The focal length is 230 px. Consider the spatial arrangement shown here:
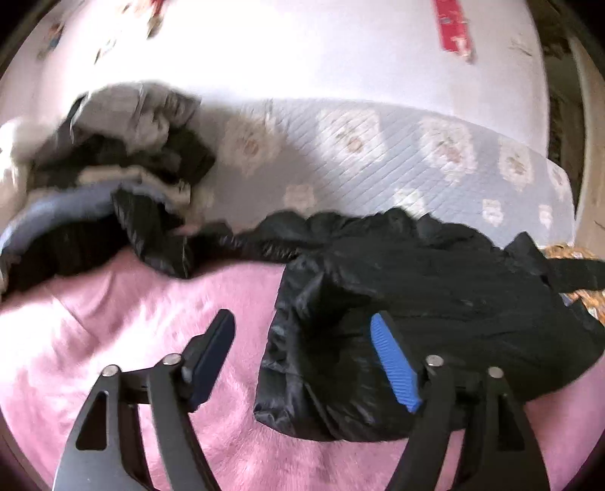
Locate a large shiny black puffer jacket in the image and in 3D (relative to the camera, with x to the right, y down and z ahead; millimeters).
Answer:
[434,302], at (178, 68, 269)

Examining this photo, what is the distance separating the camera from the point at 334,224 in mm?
490

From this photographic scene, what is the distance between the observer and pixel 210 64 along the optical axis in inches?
22.69

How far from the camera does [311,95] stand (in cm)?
60.1

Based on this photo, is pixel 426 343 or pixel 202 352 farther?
pixel 426 343

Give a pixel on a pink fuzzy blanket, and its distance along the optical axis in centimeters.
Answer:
[132, 321], 22.4 centimeters

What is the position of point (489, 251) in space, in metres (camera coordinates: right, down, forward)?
(0.474, -0.001, 0.445)

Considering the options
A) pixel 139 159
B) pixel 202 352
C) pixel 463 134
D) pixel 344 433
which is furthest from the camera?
pixel 463 134

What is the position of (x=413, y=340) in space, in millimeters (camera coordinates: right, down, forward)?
(119, 94, 213)

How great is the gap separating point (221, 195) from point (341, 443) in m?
0.634

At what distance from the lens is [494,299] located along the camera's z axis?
0.932ft

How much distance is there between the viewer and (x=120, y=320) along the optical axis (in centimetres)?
21.9

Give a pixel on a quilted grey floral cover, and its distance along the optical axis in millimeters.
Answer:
[359, 150], 574 millimeters

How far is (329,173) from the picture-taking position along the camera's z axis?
1.956 ft

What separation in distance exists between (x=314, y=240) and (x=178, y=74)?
831mm

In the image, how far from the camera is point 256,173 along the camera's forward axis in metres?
0.615

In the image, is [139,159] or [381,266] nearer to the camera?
[381,266]

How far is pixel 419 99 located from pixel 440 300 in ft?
2.125

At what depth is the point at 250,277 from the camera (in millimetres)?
322

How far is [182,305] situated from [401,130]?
65.1 cm
